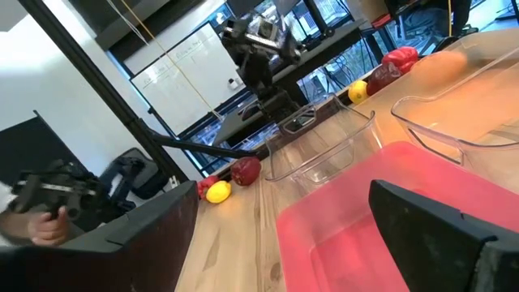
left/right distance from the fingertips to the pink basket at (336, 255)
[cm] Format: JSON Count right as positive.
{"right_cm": 7.6}
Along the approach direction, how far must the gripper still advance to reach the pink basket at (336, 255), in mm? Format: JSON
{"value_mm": 159}
